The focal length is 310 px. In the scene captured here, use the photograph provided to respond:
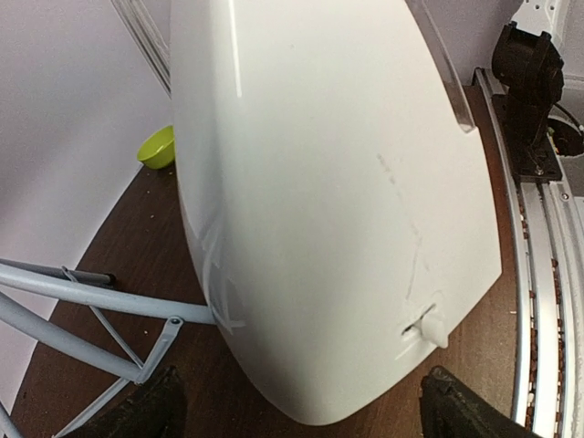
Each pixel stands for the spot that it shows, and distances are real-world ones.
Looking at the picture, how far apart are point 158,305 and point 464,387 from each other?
0.183 m

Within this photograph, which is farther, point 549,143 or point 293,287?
point 549,143

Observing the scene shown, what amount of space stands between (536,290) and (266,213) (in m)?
0.299

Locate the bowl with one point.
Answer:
[157, 146]

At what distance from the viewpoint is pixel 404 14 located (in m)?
0.069

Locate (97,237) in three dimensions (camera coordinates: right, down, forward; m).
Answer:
(-0.412, 0.019, 0.534)

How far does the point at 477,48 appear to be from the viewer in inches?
17.70

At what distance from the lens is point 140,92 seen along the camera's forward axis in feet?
2.107

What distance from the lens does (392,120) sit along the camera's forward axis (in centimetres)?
7.0

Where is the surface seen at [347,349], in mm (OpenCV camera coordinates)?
(12, 32, 76)

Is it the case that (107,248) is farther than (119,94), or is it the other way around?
(119,94)

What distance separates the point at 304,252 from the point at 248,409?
0.261 metres

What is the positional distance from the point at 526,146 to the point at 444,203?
0.368 m

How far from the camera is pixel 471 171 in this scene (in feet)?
0.286

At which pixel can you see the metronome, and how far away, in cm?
(319, 201), 6.5 cm

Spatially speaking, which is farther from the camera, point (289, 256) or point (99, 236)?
point (99, 236)

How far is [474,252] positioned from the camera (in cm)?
9.4

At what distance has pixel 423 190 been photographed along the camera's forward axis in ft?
0.255

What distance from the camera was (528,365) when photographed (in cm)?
19.8
